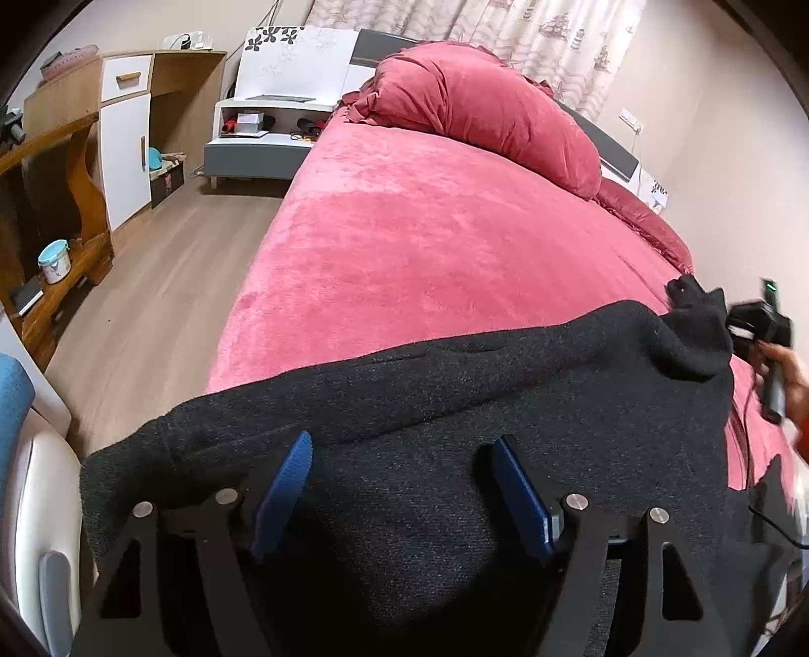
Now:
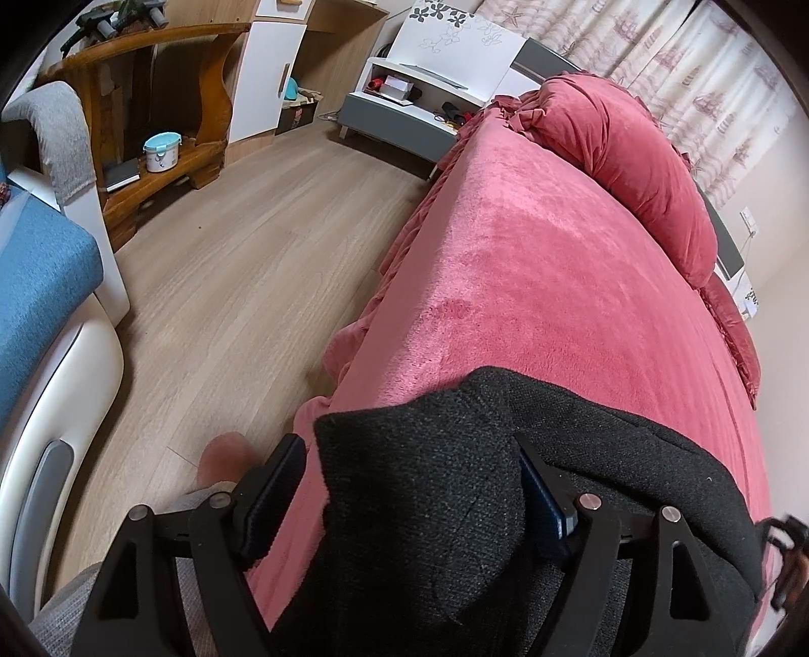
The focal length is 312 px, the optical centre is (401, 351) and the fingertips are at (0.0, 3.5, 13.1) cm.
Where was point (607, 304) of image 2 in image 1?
[430, 237]
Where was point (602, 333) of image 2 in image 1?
[416, 263]
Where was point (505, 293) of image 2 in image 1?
[292, 269]
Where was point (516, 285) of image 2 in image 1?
[305, 259]
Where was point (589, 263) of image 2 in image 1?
[409, 209]
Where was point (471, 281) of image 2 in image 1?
[264, 273]
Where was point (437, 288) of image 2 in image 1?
[241, 290]
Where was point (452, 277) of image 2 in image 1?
[250, 276]
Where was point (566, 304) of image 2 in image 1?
[366, 253]
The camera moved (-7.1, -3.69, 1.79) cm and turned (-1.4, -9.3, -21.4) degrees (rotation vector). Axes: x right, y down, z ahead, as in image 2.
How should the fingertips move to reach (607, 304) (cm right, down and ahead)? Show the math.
Same point in image 1: (430, 237)
Lens distortion: too large to triangulate
Depth ≈ 20.1 cm
Right of the camera ≈ 15.9 cm
Down from the camera ≈ -3.6 cm
Offset = (right, down, depth) - fingertips = (15.9, -3.6, 20.1) - (0.0, 3.5, 13.1) = (15.9, -7.1, 7.0) cm
Between the fingers? no
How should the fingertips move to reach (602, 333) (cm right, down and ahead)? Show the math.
Same point in image 1: (416, 263)
Lens distortion: too large to triangulate
Depth ≈ 17.5 cm
Right of the camera ≈ 13.3 cm
Down from the camera ≈ -1.2 cm
Offset = (right, down, depth) - fingertips = (13.3, -1.2, 17.5) - (0.0, 3.5, 13.1) = (13.3, -4.7, 4.4) cm
Between the fingers? no
